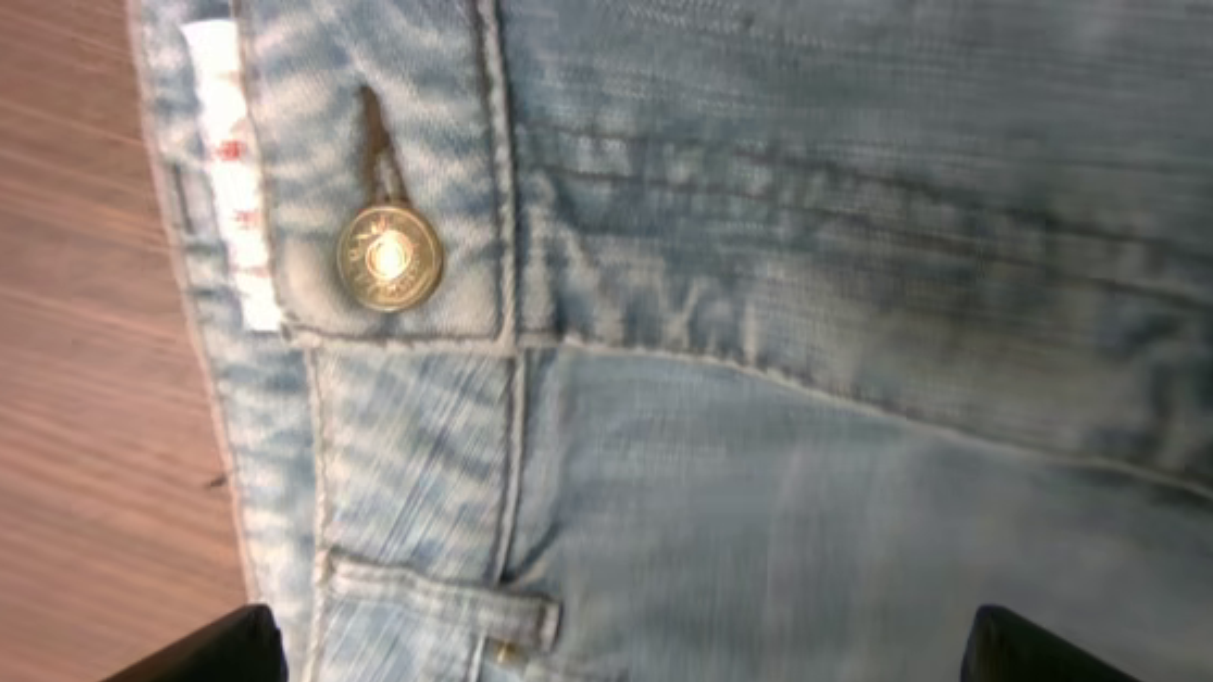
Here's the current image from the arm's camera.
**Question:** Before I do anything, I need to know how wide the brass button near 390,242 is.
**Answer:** I'd say 20 millimeters.

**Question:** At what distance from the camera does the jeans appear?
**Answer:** Around 137 millimeters.

